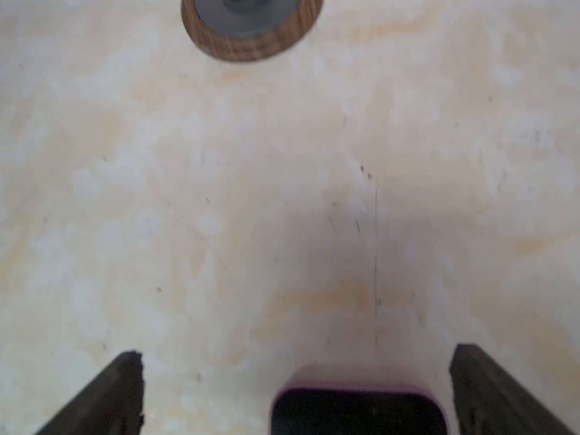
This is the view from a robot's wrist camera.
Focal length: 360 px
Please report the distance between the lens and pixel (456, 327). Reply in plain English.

Pixel (456, 327) appears at a camera distance of 162 millimeters.

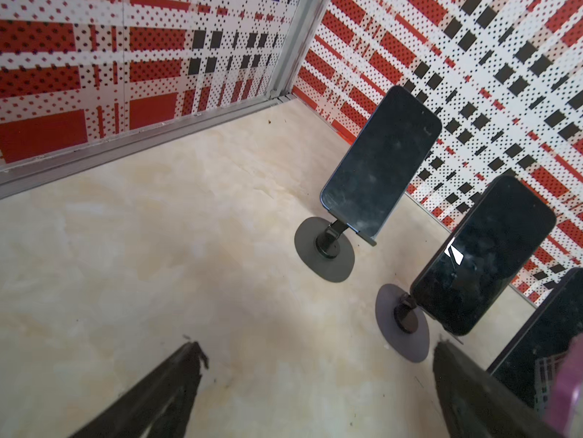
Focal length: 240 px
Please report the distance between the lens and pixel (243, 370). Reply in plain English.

Pixel (243, 370) appears at a camera distance of 196 millimeters.

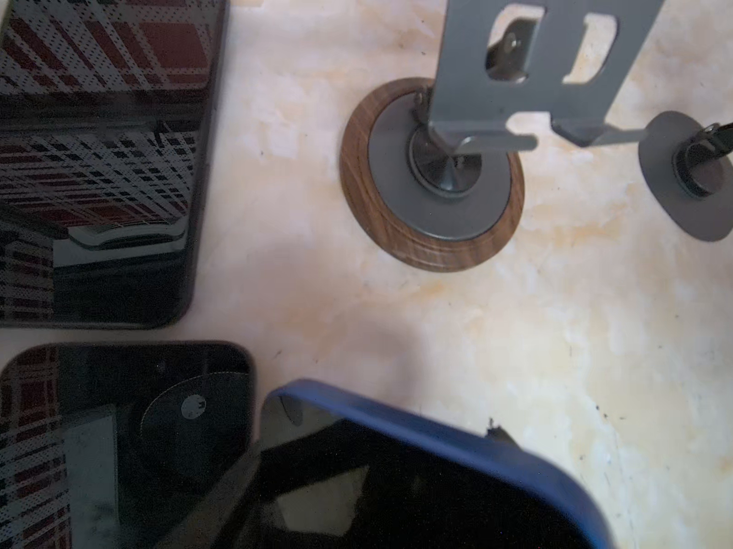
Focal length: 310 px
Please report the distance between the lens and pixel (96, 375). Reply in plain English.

Pixel (96, 375) appears at a camera distance of 104 millimeters.

